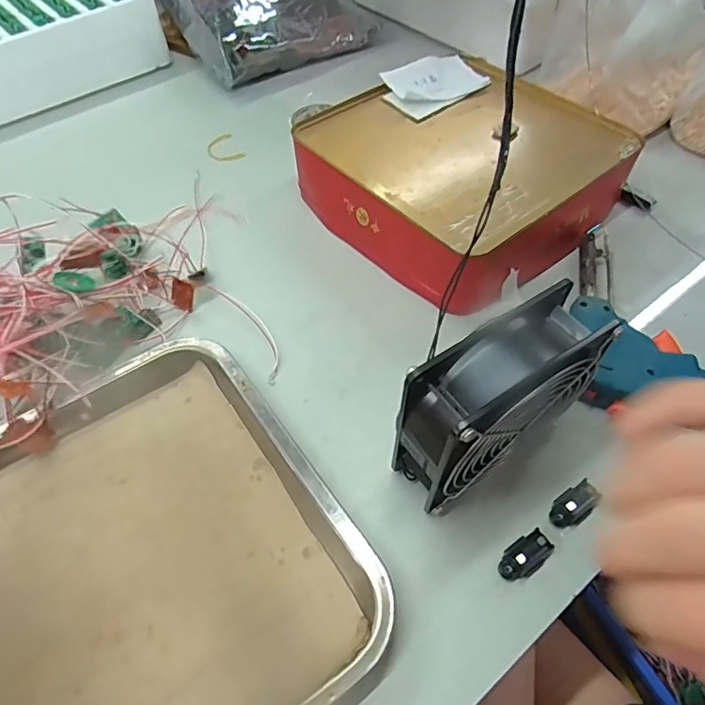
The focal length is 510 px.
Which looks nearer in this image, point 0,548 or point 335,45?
point 0,548

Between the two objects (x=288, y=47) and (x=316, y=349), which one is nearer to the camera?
(x=316, y=349)

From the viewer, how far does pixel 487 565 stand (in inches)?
12.27

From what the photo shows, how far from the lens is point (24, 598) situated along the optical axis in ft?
0.987

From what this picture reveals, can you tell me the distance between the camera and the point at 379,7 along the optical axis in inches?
30.67

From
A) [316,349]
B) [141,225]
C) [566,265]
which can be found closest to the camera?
[316,349]

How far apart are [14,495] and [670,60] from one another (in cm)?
72.9

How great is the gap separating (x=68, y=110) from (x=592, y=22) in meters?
0.625

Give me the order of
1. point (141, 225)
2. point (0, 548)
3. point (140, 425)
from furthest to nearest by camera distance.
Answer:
point (141, 225), point (140, 425), point (0, 548)

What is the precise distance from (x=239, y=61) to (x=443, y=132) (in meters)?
0.304

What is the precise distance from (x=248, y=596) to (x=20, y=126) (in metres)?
0.610

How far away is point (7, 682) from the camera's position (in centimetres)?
27.9

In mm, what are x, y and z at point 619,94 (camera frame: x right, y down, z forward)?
(281, -272, 541)

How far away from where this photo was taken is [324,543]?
0.317 metres

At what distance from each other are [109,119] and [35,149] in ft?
0.307

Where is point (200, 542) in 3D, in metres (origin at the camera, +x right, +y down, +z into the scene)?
(-0.095, 0.119, 0.322)

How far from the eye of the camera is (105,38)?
2.085ft

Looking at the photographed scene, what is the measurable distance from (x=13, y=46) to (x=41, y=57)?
28mm

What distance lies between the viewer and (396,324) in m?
0.414

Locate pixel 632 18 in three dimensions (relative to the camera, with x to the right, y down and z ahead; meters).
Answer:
(0.296, -0.353, 0.543)

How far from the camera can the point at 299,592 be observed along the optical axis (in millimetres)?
304

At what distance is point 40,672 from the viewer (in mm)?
282
